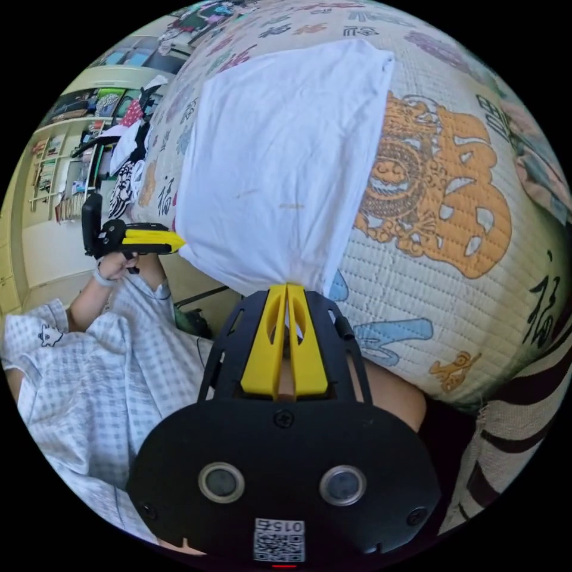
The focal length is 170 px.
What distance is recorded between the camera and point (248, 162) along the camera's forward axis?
0.536 feet

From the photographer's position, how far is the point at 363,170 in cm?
11.7

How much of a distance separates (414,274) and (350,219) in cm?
7.4

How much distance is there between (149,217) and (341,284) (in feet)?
1.944

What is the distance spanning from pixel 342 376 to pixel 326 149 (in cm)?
17.5

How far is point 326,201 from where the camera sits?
138mm

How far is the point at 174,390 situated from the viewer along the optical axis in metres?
0.213

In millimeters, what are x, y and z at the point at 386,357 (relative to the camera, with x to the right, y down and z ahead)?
(99, 66, 143)

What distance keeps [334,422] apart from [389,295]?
0.122m

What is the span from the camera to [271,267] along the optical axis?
18.3 cm

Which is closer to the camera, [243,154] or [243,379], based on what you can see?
[243,379]

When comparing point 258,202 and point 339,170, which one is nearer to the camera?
point 339,170

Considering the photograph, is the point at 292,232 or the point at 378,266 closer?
the point at 378,266

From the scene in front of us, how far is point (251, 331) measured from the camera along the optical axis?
0.082 meters

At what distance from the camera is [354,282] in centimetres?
14.8

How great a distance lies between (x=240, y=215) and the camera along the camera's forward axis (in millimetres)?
189

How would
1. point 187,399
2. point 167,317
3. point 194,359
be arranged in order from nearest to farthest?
point 187,399, point 194,359, point 167,317

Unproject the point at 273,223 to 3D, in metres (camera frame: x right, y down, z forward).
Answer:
(-0.015, -0.071, 0.169)

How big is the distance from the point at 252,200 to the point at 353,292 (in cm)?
14.8

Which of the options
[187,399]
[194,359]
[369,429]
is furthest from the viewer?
[194,359]

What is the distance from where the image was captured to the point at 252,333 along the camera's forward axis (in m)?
0.081

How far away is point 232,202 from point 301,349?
0.197m

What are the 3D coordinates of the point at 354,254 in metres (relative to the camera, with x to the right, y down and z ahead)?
(0.061, -0.033, 0.143)
